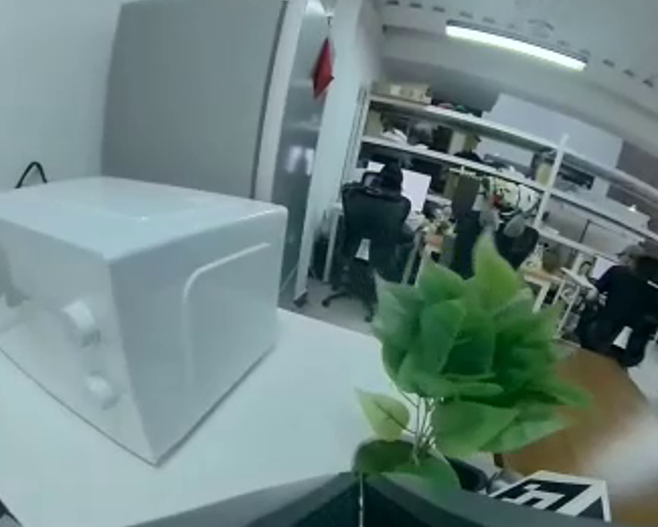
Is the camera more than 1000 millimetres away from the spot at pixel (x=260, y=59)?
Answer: No.
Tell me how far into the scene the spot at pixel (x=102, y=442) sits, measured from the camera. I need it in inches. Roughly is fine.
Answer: 12 inches.
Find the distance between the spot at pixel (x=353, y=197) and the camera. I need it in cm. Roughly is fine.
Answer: 233 centimetres.
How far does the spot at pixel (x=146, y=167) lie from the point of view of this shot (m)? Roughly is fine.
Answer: 0.79 metres.
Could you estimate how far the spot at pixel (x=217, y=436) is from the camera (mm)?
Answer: 348 millimetres.
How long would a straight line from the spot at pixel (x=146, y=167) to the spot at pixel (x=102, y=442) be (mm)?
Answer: 715 millimetres.
